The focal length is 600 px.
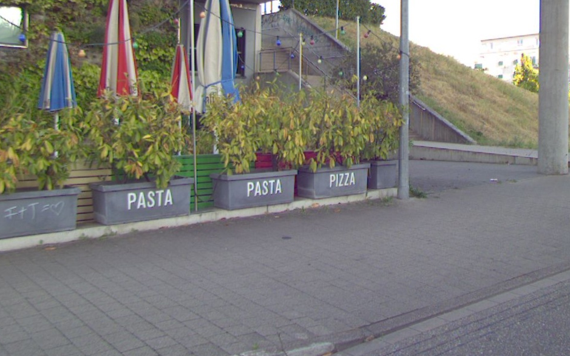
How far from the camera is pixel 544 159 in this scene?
12.0 metres

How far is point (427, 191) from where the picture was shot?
9064 mm

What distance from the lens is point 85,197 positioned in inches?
274

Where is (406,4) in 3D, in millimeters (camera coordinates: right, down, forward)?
(1789, -2445, 8542)

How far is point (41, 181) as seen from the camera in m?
6.34

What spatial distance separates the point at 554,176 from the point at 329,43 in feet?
50.4

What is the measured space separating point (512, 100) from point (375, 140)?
18390 mm

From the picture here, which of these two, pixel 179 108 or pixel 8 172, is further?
pixel 179 108

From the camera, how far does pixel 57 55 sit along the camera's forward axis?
1601 cm

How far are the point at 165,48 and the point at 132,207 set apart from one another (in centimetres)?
1570

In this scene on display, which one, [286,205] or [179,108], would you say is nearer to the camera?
[179,108]

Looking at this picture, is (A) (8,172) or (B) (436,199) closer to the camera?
(A) (8,172)

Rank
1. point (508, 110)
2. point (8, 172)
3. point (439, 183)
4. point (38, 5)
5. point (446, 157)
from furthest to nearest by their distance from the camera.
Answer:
1. point (508, 110)
2. point (38, 5)
3. point (446, 157)
4. point (439, 183)
5. point (8, 172)

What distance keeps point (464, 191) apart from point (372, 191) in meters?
1.60

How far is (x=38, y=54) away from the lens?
19.1 metres

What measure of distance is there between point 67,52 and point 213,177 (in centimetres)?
1024

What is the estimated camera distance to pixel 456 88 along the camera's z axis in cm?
2501

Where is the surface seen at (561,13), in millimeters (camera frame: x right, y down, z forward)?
(5637, -3209, 11527)

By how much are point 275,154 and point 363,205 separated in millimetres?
1371

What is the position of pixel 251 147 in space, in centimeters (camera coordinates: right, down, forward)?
(-40, -36, 739)

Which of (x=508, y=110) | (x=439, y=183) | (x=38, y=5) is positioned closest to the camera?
(x=439, y=183)

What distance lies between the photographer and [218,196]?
770cm

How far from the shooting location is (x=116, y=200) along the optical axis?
21.8 feet
